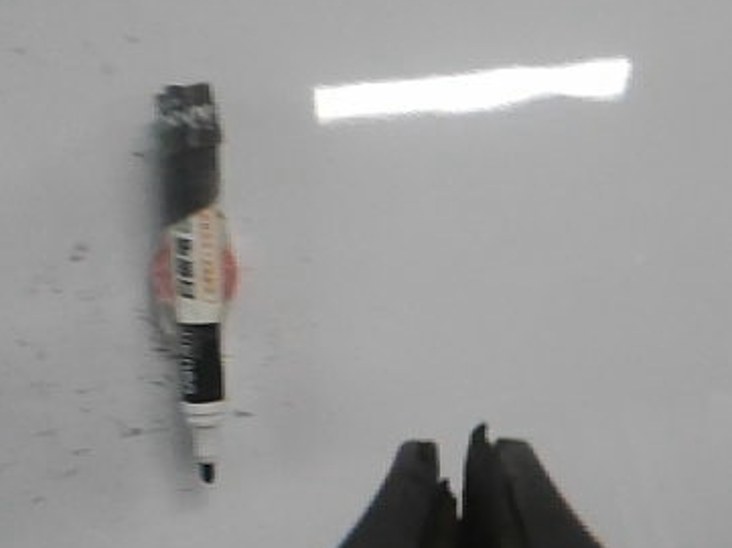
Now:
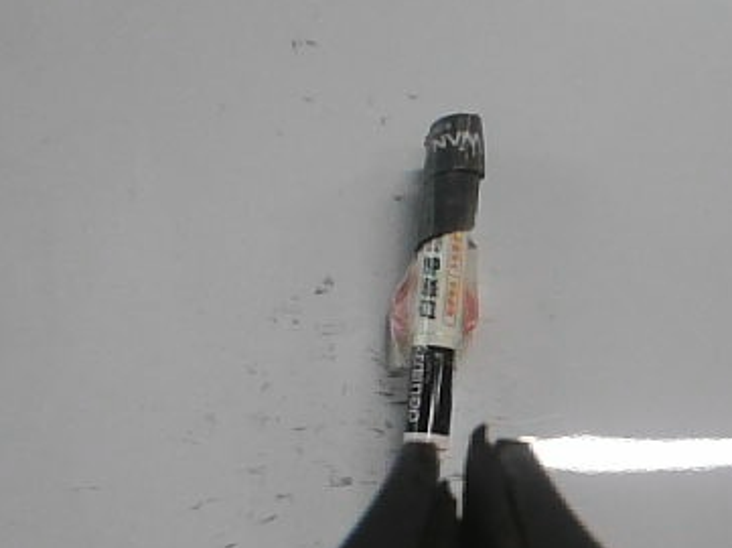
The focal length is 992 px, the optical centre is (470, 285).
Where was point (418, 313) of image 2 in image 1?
[178, 291]
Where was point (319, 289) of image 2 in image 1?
[73, 256]
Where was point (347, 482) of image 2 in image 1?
[137, 432]
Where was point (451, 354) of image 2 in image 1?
[215, 327]
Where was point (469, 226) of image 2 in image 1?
[215, 200]
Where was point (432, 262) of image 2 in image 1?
[184, 243]
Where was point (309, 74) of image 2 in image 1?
[15, 23]
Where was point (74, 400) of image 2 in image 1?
out of view
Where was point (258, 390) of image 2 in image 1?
[32, 361]
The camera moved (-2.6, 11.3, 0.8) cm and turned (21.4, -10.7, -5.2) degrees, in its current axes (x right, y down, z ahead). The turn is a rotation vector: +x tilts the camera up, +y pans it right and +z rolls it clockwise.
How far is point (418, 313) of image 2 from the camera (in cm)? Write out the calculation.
In image 1: (178, 291)
Lens distortion: small
With the camera's turn undone = (178, 291) rotated by (-21.4, 10.7, 5.2) degrees = (343, 653)
Disparity in y = 653 - 313 = 340 px
Pixels from centre = 653 - 285 = 368 px
Depth = (focal length * move down - pixels from centre * move ahead) / disparity = (992 * 11.3 - 368 * 0.8) / 340 = (11209.6 - 294.4) / 340 = 10915.2 / 340 = 32.1 cm
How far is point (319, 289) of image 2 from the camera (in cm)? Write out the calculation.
In image 1: (73, 256)
Lens distortion: small
With the camera's turn undone = (73, 256) rotated by (-21.4, 10.7, 5.2) degrees = (249, 603)
Disparity in y = 603 - 289 = 314 px
Pixels from centre = 603 - 285 = 318 px
Depth = (focal length * move down - pixels from centre * move ahead) / disparity = (992 * 11.3 - 318 * 0.8) / 314 = (11209.6 - 254.4) / 314 = 10955.2 / 314 = 34.9 cm
